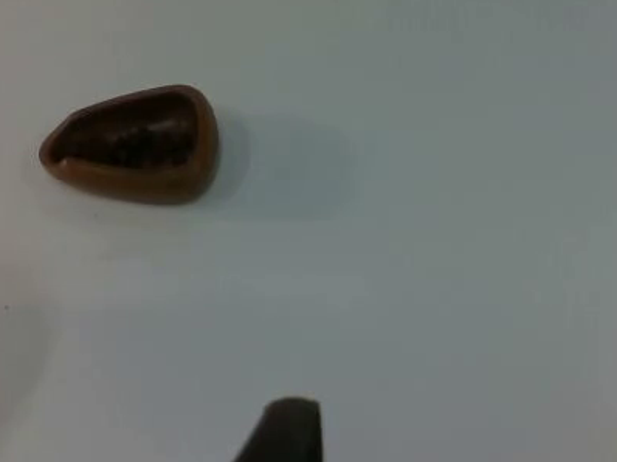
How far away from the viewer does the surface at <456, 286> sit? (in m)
That's 0.464 metres.

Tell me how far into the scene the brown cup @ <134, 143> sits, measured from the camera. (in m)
It's roughly 0.530 metres from the lens.

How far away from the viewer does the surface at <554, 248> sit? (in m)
Somewhere near 0.475 metres.

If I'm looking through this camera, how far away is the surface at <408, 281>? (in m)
Maybe 0.469 metres.

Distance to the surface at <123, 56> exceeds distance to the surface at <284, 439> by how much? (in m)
The gap is 0.487 metres.

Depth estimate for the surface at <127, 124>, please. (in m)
About 0.530 metres from the camera.

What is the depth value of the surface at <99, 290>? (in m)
0.480 metres, roughly.

